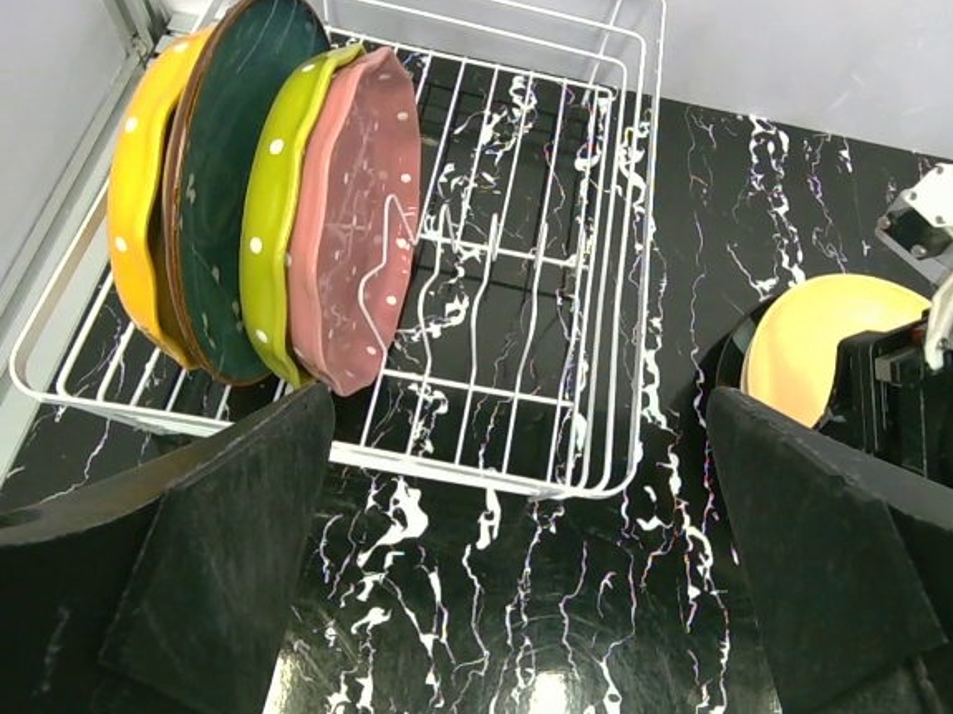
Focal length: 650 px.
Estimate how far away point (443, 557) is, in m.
0.402
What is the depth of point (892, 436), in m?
0.277
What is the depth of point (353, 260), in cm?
35.3
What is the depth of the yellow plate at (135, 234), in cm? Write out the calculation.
Actual span ≈ 13.1 cm
Edges: (149, 337), (161, 54)
Span in the image = √((161 - 149)² + (337 - 54)²) = 283 px
Distance = focal length × actual span / span in the image = 650 × 13.1 / 283 = 30.1 cm
